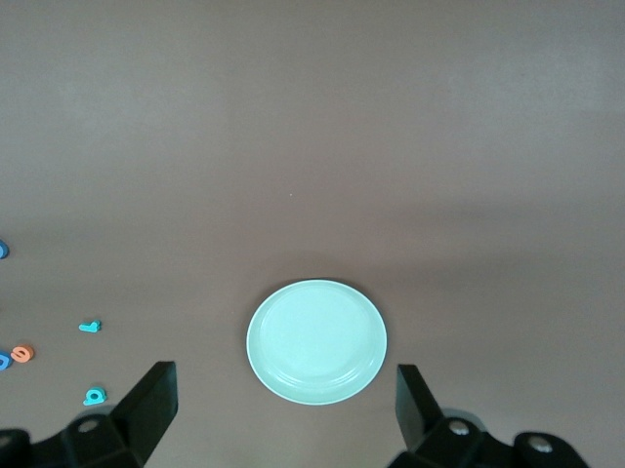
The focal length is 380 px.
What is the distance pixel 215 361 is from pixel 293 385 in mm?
123

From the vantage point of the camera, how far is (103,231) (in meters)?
0.512

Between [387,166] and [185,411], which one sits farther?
[185,411]

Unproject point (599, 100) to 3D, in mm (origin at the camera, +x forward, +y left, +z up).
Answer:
(481, -365, 173)

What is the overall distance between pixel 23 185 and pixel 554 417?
854 millimetres

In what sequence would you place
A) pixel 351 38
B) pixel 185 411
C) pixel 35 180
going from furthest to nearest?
pixel 185 411, pixel 35 180, pixel 351 38

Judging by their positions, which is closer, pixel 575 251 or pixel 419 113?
pixel 419 113

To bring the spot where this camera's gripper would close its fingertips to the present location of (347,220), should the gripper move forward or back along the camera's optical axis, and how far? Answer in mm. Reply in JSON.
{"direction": "forward", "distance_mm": 351}

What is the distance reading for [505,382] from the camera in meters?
0.582

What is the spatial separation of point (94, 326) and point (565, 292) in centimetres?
68.6

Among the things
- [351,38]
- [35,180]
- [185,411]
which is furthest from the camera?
[185,411]

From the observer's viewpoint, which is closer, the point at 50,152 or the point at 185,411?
the point at 50,152

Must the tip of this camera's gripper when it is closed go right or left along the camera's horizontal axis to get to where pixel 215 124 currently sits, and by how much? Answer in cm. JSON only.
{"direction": "left", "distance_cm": 11.6}

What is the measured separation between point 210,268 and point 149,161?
6.43 inches

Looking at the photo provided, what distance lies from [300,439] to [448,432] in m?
0.575

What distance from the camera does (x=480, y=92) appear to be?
0.476 metres

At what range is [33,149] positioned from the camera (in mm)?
484

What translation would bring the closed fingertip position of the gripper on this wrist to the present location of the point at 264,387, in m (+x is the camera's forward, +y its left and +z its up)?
(0.414, 0.067, -0.174)

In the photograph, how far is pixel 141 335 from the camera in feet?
1.814

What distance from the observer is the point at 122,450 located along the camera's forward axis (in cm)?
9.4

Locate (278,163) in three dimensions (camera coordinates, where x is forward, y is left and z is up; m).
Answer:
(0.494, 0.047, 0.094)

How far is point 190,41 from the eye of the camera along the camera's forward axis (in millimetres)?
455

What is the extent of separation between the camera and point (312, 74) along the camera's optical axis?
46.7 cm

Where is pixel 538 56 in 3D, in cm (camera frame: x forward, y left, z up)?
(46.6, -27.9, 22.4)

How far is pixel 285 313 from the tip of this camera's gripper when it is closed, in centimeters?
38.2

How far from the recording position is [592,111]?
48.4 centimetres

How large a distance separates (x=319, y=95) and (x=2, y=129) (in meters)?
0.406
